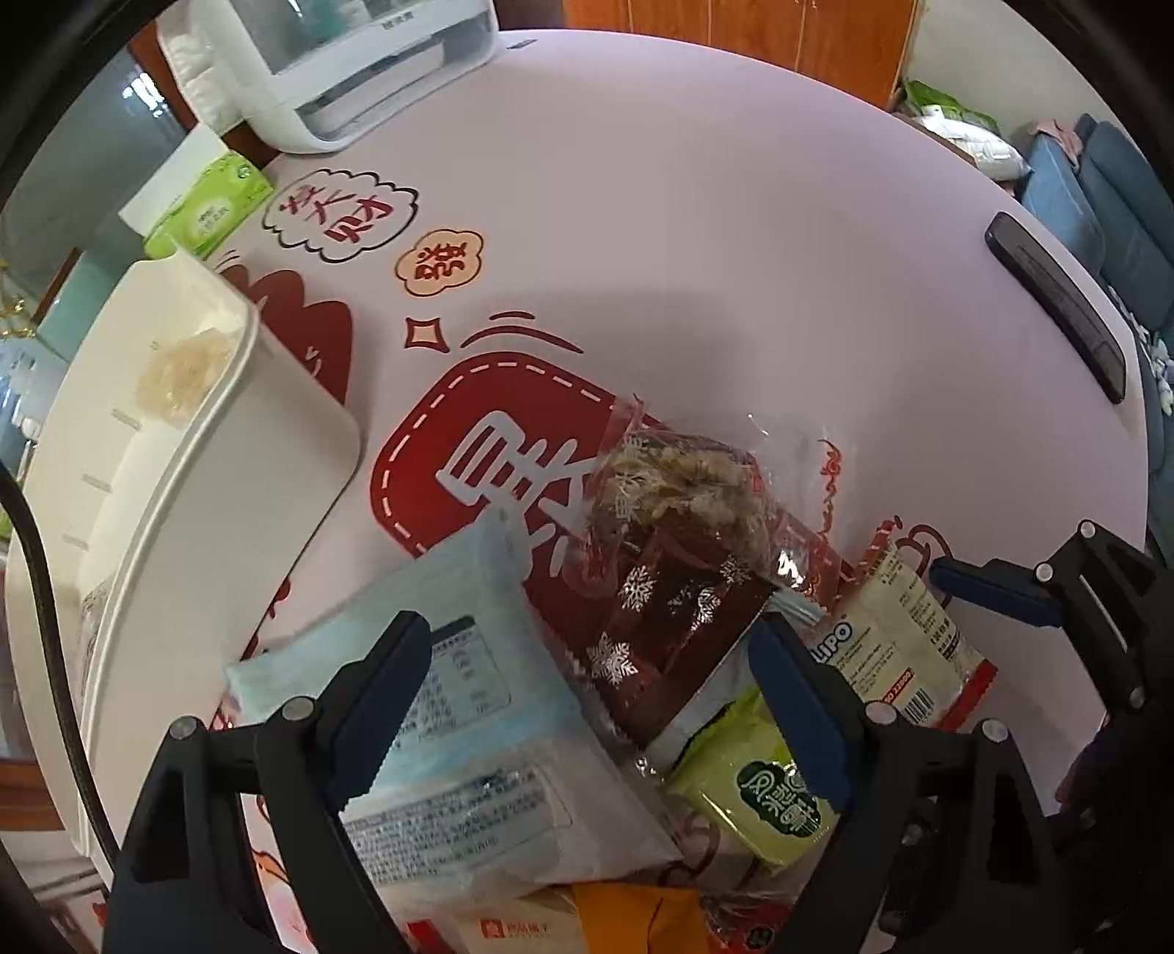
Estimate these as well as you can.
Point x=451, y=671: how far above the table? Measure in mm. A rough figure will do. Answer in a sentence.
Point x=451, y=671 is 30 millimetres above the table.

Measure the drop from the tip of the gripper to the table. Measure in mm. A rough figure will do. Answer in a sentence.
To bring its tips level with the table, the hand must descend 21 millimetres.

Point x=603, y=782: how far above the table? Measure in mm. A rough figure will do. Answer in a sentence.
Relative to the table, the height of point x=603, y=782 is 23 millimetres.

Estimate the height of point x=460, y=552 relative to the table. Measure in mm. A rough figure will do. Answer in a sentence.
Relative to the table, the height of point x=460, y=552 is 21 millimetres.

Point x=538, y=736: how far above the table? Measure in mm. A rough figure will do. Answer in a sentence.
Relative to the table, the height of point x=538, y=736 is 28 millimetres.

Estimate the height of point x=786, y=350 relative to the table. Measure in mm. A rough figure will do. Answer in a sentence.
Relative to the table, the height of point x=786, y=350 is 0 millimetres.

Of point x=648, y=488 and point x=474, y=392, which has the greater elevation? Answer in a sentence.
Of point x=648, y=488 and point x=474, y=392, point x=648, y=488 is higher.

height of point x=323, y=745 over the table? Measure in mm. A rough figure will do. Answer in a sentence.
Point x=323, y=745 is 91 millimetres above the table.

